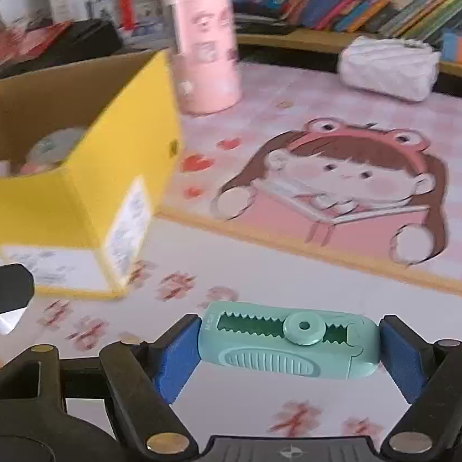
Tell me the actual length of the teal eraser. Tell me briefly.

About 5.8 cm, I think.

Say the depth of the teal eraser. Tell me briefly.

Around 12.5 cm.

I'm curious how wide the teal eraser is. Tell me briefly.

Approximately 2.1 cm.

